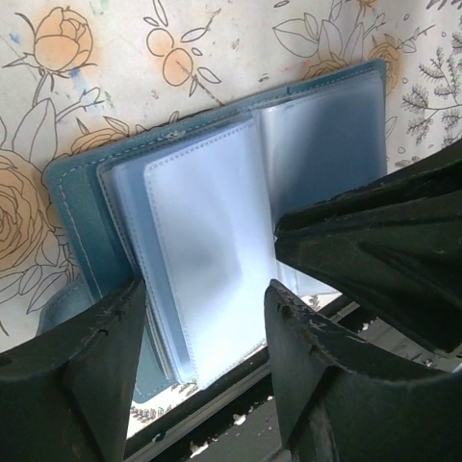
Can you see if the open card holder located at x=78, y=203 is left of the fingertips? yep
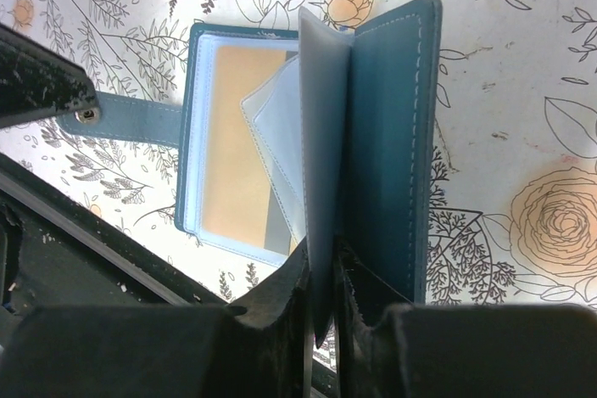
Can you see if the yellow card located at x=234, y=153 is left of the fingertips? yep
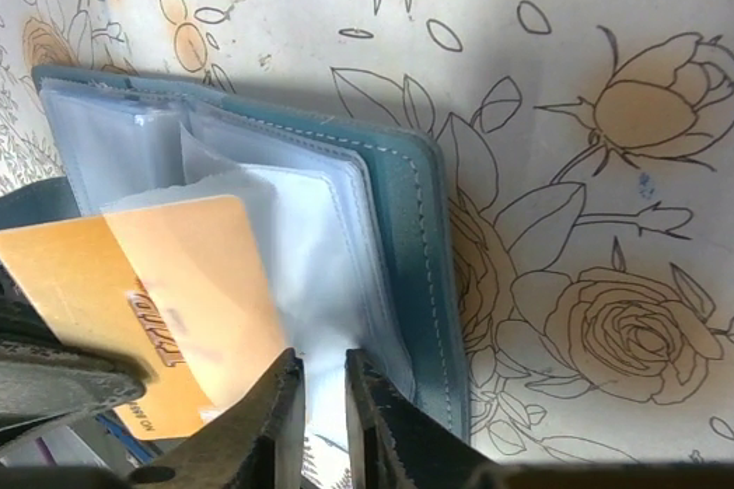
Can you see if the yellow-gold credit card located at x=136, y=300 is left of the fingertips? yep
